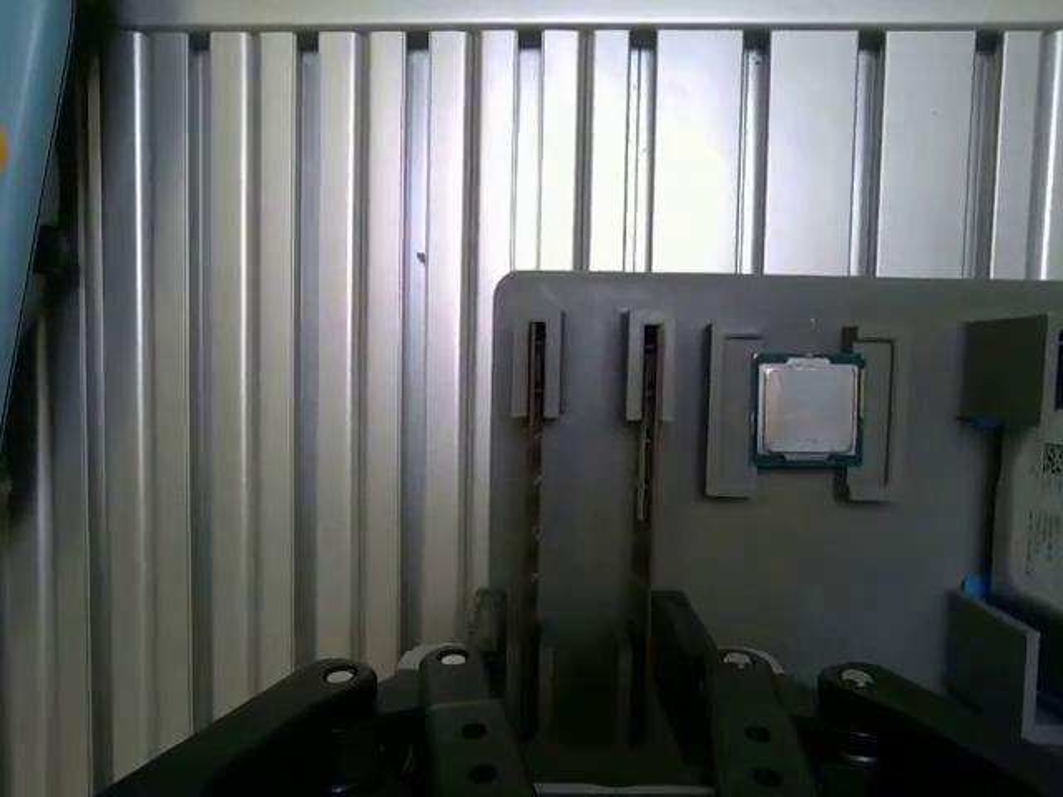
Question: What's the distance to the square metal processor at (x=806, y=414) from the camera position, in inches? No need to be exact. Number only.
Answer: 8

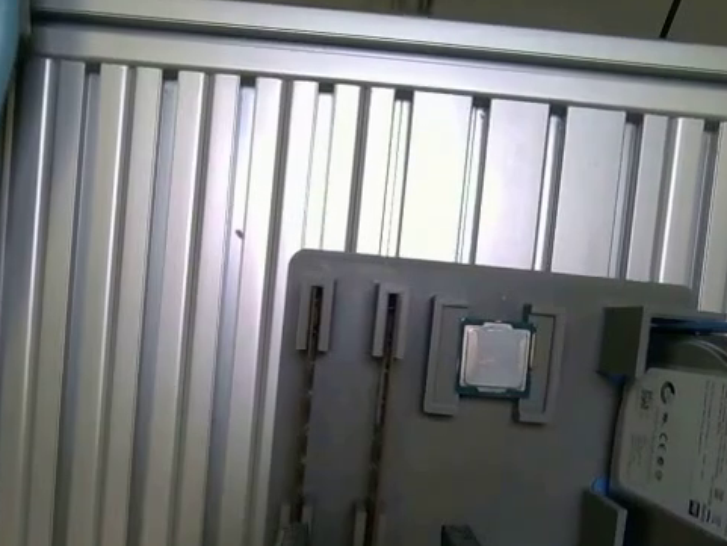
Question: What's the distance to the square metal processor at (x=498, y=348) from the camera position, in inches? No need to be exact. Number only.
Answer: 11

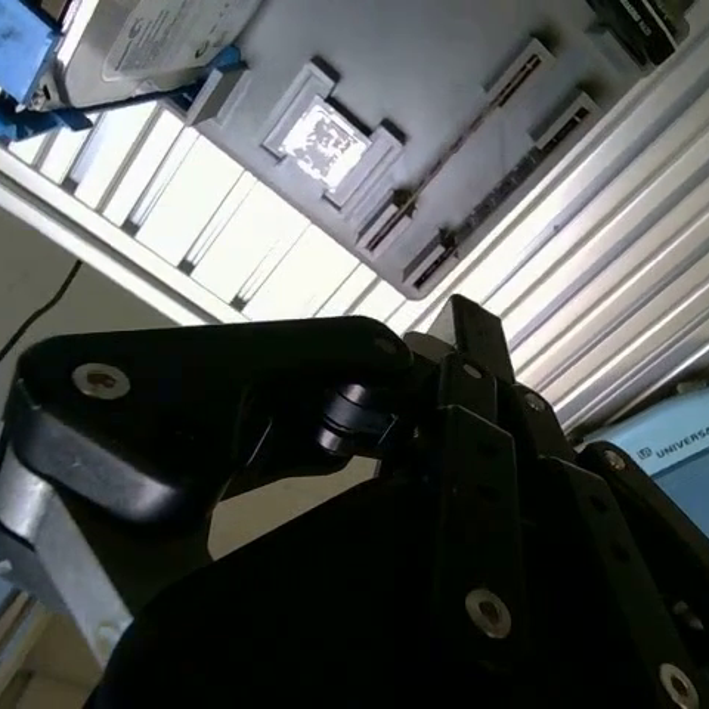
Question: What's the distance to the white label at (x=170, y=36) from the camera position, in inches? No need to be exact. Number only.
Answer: 9

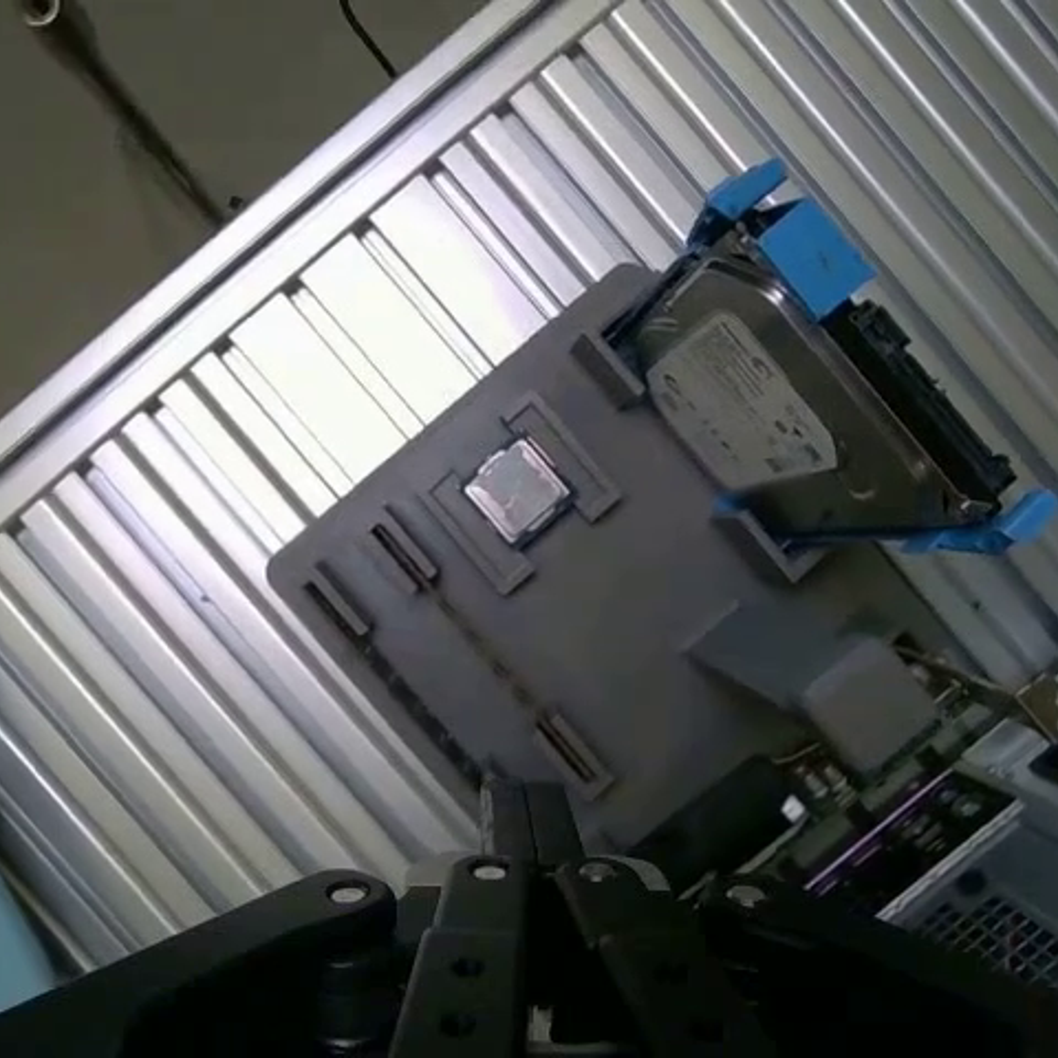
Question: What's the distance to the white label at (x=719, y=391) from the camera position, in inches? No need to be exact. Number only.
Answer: 12

